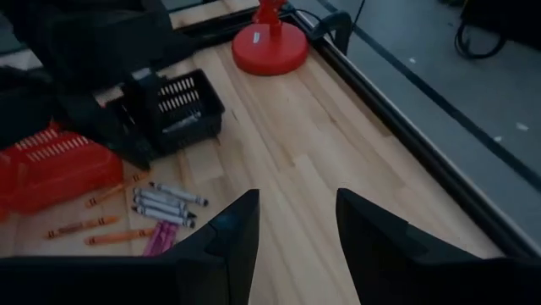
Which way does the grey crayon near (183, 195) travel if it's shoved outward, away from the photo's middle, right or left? left
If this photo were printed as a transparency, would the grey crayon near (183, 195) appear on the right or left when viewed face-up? left
